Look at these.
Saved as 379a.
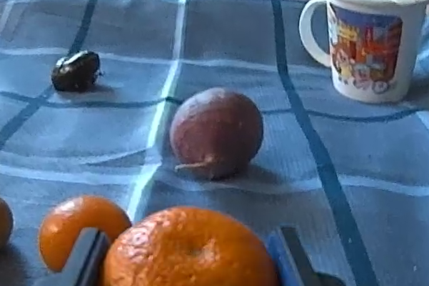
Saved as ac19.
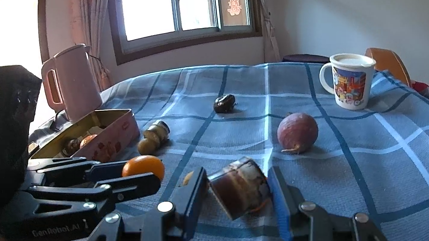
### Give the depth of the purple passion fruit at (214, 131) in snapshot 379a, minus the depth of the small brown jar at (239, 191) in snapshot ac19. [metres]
0.122

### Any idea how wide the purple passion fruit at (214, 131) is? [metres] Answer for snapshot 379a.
0.050

